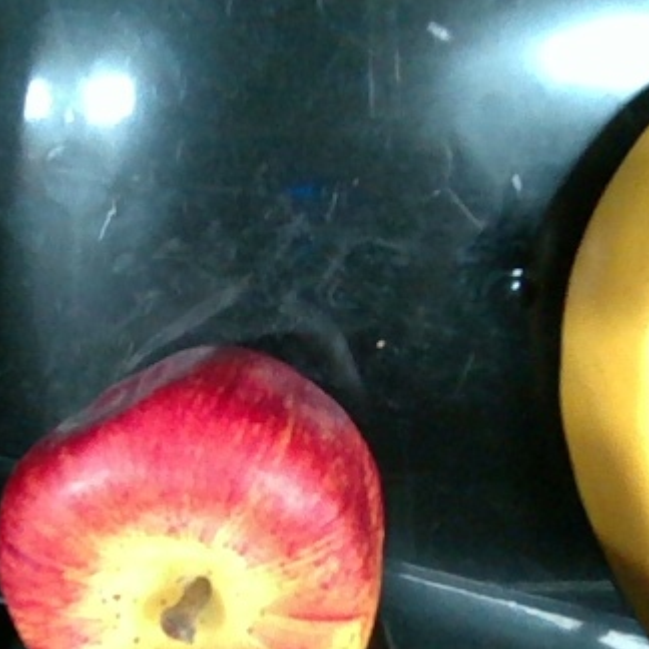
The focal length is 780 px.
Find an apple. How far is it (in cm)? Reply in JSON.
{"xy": [191, 571], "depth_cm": 12.1}
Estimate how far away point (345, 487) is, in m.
0.121
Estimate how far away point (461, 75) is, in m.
0.158
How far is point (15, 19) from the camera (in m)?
0.164
